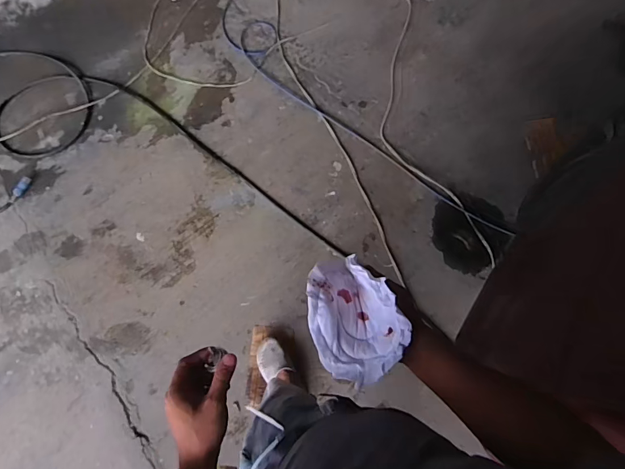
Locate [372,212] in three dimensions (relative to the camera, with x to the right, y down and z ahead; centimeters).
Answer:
(25.1, -9.1, 167.5)

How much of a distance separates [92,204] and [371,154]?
1183 mm

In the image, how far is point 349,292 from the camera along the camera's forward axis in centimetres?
57.6

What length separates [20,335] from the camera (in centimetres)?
149.5

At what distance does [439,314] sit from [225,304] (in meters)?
0.844

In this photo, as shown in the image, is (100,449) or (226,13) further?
(226,13)

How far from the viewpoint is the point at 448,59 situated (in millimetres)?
1883

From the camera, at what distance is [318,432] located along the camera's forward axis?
500 millimetres

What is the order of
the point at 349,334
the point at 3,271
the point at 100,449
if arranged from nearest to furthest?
the point at 349,334 < the point at 100,449 < the point at 3,271

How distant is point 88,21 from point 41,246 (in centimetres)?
113.6

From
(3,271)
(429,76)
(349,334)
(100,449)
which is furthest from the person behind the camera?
(429,76)

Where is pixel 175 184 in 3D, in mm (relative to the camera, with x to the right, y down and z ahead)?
(-568, -205, 1656)

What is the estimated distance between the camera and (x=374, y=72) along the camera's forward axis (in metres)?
1.902

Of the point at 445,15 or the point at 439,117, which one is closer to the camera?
the point at 439,117

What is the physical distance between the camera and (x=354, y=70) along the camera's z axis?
1.899 meters

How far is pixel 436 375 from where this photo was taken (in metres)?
0.504

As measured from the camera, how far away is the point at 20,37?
189.4 cm

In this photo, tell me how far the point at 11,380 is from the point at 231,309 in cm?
85.0

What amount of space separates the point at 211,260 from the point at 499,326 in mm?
1071

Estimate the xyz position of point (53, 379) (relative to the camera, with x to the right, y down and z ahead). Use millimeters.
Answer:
(-960, 539, 1456)

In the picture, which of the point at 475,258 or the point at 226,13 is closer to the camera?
the point at 475,258

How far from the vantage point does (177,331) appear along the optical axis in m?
1.500

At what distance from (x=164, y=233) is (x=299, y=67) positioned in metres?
0.995
